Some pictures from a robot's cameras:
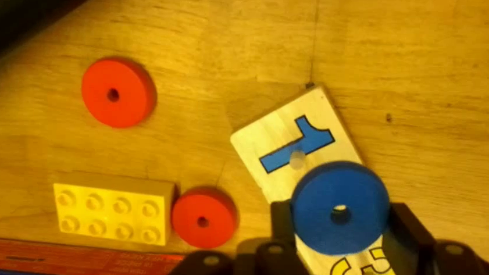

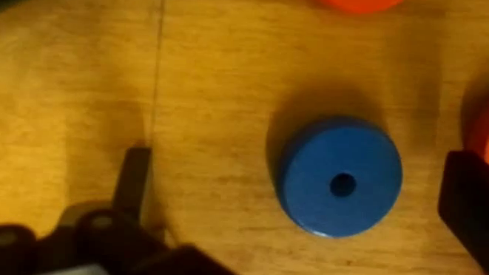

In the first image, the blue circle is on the right.
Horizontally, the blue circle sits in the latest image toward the right.
